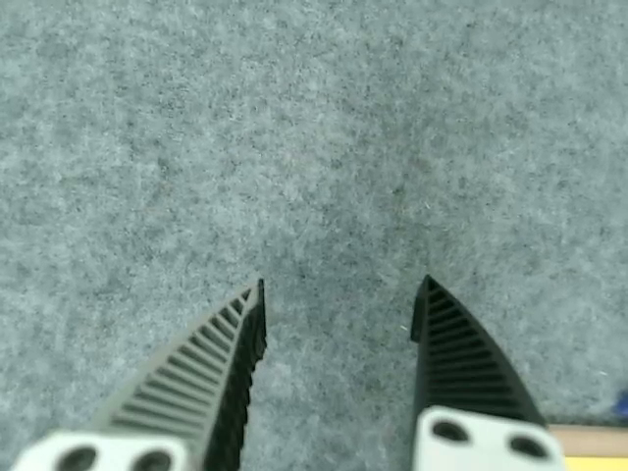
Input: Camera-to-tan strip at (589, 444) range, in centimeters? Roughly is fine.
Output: From where the picture was taken, the tan strip at (589, 444) is about 17 cm away.
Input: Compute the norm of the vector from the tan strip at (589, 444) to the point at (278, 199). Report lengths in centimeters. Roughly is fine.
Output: The tan strip at (589, 444) and the point at (278, 199) are 15 cm apart.
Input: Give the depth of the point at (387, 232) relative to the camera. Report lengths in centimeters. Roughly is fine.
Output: Along the camera's viewing axis, the point at (387, 232) is 17 cm out.
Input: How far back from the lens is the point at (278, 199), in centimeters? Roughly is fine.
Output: The range from the camera to the point at (278, 199) is 16 cm.
